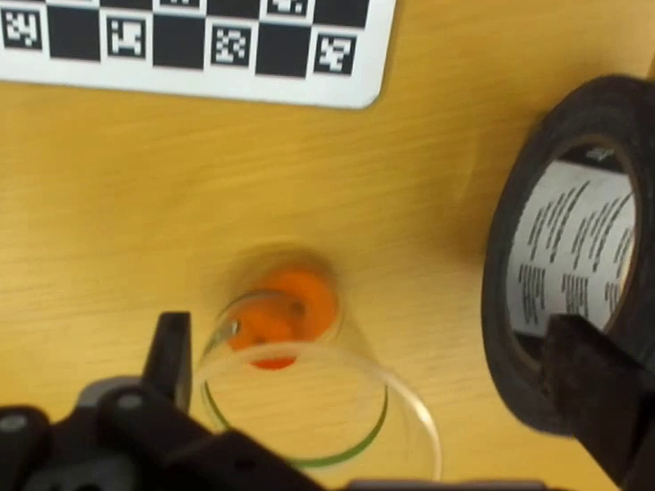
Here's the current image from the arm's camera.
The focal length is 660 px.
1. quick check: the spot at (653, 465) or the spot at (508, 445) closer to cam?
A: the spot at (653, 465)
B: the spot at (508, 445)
A: the spot at (653, 465)
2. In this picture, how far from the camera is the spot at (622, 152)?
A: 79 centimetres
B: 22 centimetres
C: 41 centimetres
B: 22 centimetres
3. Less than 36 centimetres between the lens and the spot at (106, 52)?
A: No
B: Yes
B: Yes
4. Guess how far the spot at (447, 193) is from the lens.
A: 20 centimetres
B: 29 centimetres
B: 29 centimetres
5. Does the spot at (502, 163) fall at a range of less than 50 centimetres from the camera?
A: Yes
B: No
A: Yes
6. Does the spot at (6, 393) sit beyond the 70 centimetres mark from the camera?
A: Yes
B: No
B: No
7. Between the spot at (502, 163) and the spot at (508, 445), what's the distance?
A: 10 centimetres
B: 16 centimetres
B: 16 centimetres
